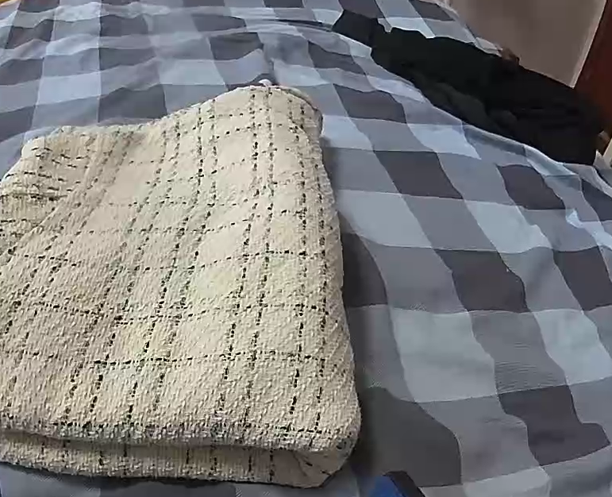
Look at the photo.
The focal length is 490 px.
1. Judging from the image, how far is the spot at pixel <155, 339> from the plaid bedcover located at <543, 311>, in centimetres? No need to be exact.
34 cm
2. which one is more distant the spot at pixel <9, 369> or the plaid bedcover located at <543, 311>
the plaid bedcover located at <543, 311>
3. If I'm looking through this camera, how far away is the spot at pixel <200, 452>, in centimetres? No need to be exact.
24 cm
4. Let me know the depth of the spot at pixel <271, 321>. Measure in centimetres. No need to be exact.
26 cm
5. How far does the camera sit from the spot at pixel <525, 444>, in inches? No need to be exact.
12 in
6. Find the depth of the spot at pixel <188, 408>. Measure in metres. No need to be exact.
0.23 m
